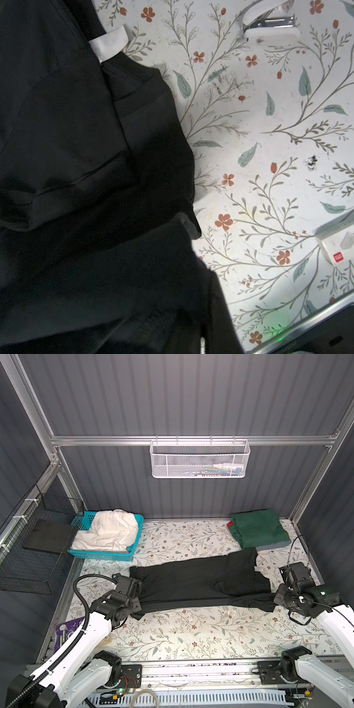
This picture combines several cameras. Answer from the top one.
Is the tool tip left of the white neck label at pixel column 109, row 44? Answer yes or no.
no
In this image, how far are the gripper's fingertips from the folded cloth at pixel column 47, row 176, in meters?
0.236 m
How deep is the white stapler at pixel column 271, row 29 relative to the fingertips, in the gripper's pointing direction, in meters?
0.191 m
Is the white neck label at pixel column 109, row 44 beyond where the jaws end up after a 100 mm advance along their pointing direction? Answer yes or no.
yes
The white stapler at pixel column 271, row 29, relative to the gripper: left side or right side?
right
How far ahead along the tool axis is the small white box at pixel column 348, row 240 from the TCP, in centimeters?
10.0 cm
